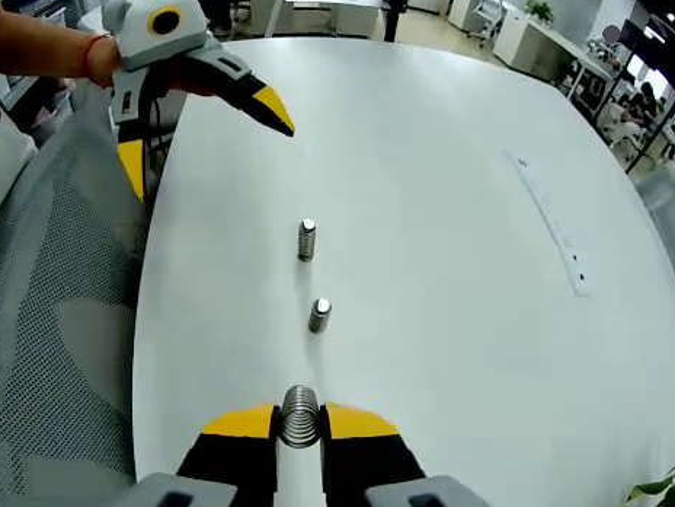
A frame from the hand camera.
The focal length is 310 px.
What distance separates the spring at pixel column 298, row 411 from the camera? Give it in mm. 108
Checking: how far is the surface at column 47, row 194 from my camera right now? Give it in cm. 20.8
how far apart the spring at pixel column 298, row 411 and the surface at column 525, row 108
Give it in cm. 84.6
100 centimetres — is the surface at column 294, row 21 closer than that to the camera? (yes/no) No.
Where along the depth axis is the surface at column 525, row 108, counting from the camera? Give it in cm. 62.3
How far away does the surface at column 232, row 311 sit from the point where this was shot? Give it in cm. 28.4
